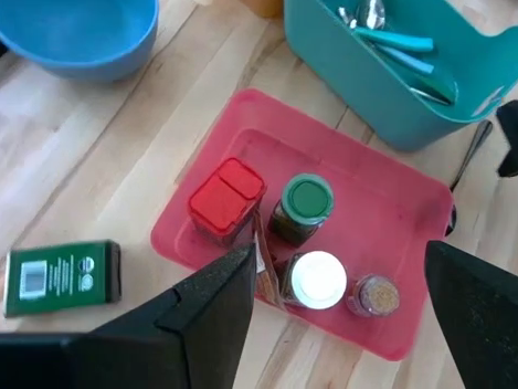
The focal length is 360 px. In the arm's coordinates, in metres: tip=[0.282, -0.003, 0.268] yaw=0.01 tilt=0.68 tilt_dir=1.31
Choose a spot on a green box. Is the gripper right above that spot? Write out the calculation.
Green box: pixel (62, 275)
Spot straight below the gripper: (277, 284)
Error right in the image: about -0.180 m
Error up in the image: about 0.011 m
Image right, in the arm's axes = (cos(yaw), sin(yaw)) = (cos(0.01), sin(0.01)) = (1.000, 0.010)
Image up, in the arm's axes = (-sin(yaw), cos(yaw)) = (-0.010, 1.000)
Move = error right * image right + error up * image up = -0.180 * (1.000, 0.010) + 0.011 * (-0.010, 1.000) = (-0.180, 0.009) m
Goal = tip + move = (0.282, -0.003) + (-0.180, 0.009) = (0.102, 0.006) m
Length of the move = sqrt((-0.180)^2 + 0.009^2) = 0.180 m
Lined up (within 0.02 m)? 0.180 >= 0.02, so no
